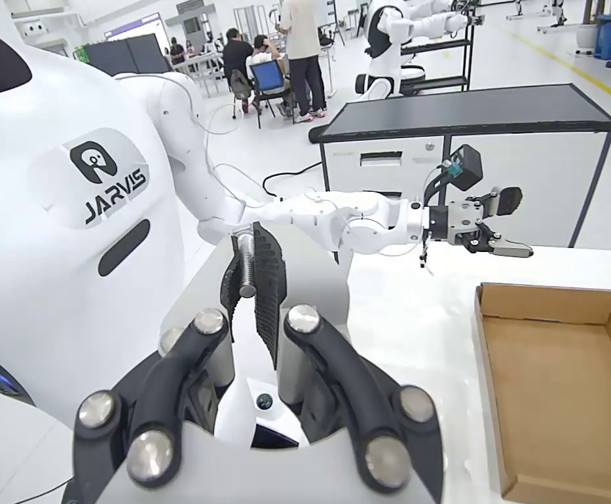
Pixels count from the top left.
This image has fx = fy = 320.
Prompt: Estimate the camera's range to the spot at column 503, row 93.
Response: around 37.7in

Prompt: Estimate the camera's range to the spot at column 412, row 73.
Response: around 104.8in

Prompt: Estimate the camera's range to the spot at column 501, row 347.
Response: around 21.6in

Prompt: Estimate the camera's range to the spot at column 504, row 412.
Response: around 18.5in

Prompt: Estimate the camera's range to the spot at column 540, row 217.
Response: around 36.8in

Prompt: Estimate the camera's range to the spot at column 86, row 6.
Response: around 178.6in

